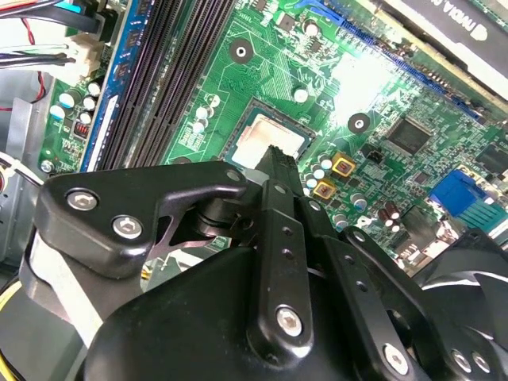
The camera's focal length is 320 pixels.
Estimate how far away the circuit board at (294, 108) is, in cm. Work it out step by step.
True span ≈ 15.3 cm
Endpoints: (209, 68), (440, 179)
Span in pixels = sqrt((440 - 209)^2 + (179 - 68)^2) = 256 px
Depth = focal length * true span / span in pixels = 320 * 15.3 / 256 = 19.1 cm
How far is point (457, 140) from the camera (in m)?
0.179
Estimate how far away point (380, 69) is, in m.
0.161
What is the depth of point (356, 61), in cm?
15.9
